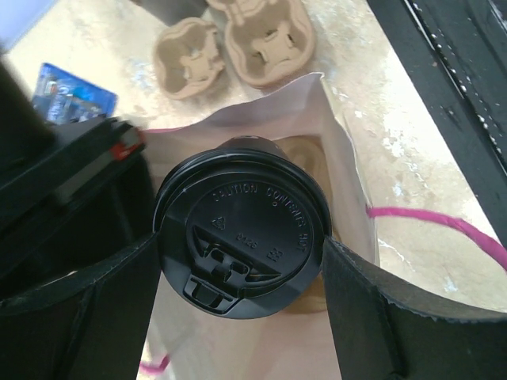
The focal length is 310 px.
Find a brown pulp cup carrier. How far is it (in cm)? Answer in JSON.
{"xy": [270, 35], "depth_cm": 41.3}
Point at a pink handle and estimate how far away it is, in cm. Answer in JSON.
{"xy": [486, 243], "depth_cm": 35.8}
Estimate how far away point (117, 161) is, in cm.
13.7
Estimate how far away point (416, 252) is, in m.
0.384
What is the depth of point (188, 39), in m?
0.449
